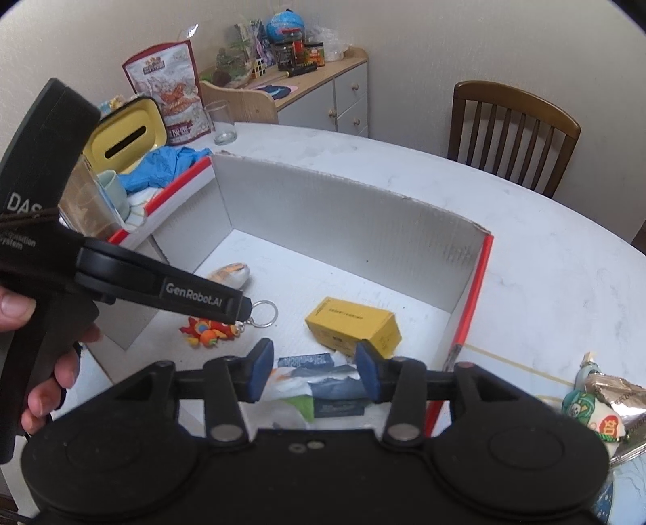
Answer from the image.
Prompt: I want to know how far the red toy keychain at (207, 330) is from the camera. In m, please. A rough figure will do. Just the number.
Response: 0.27

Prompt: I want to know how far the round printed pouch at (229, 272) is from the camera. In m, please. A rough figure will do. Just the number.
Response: 0.29

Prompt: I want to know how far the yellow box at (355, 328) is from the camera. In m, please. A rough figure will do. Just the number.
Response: 0.22

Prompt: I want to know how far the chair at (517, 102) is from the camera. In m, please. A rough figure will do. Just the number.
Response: 0.67

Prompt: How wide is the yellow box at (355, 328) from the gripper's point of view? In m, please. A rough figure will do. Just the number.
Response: 0.04

